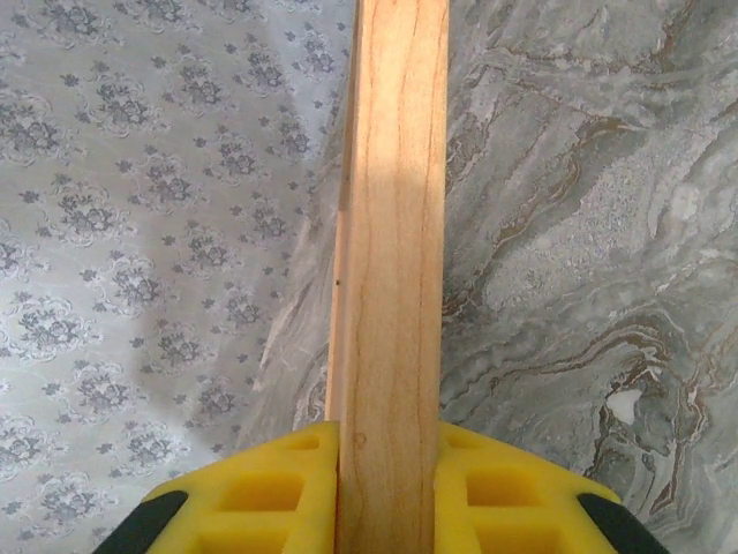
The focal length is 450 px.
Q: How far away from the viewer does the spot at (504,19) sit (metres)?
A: Relative to the camera, the spot at (504,19) sits at a depth of 0.429 m.
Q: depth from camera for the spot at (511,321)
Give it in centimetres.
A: The range from the camera to the spot at (511,321) is 34.5 cm.
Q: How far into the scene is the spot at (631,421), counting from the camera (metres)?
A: Looking through the camera, the spot at (631,421) is about 0.274 m away.
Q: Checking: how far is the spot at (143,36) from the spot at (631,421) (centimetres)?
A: The spot at (143,36) and the spot at (631,421) sit about 54.9 cm from each other.
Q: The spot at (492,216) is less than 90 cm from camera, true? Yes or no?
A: yes
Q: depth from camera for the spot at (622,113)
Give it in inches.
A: In camera coordinates, the spot at (622,113) has a depth of 12.8 in.
